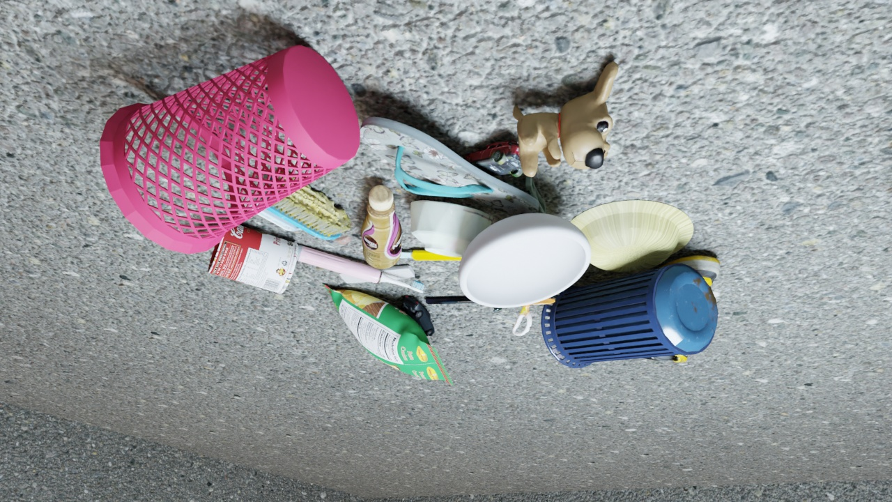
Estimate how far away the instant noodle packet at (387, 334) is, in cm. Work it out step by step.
Edges: (333, 301), (447, 373)
Real span parallel to the image plane ≈ 25.4 cm
Span in pixels = sqrt((447 - 333)^2 + (373 - 301)^2) = 135 px
Focal length ≈ 640 px
Distance from the camera = focal length * real span / span in pixels = 640 * 25.4 / 135 = 120.4 cm
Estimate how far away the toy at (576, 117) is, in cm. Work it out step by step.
Edges: (615, 63), (524, 174)
Real span parallel to the image plane ≈ 15.6 cm
Span in pixels = sqrt((615 - 524)^2 + (174 - 63)^2) = 144 px
Distance from the camera = focal length * real span / span in pixels = 640 * 15.6 / 144 = 69.3 cm
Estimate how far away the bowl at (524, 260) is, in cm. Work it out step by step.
Edges: (460, 286), (588, 241)
Real span parallel to the image plane ≈ 18.0 cm
Span in pixels = sqrt((588 - 460)^2 + (286 - 241)^2) = 136 px
Distance from the camera = focal length * real span / span in pixels = 640 * 18.0 / 136 = 84.7 cm
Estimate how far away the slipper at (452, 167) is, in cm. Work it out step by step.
Edges: (362, 123), (538, 211)
Real span parallel to the image plane ≈ 24.2 cm
Span in pixels = sqrt((538 - 362)^2 + (211 - 123)^2) = 197 px
Distance from the camera = focal length * real span / span in pixels = 640 * 24.2 / 197 = 78.6 cm
